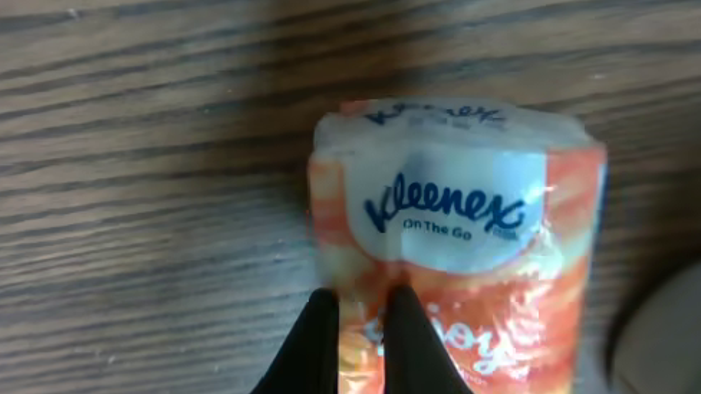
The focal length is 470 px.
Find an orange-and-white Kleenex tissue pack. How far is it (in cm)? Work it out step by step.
Pixel: (458, 180)
Edge pixels: (319, 251), (591, 251)
Size in the image = 591 - 319 = 272 px
Real size ≈ 5.2 cm
Depth = focal length · real size / size in the image = 470 · 5.2 / 272 = 9.0 cm
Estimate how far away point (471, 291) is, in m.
0.088
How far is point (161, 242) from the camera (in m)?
0.108
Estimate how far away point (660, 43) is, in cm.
9.6
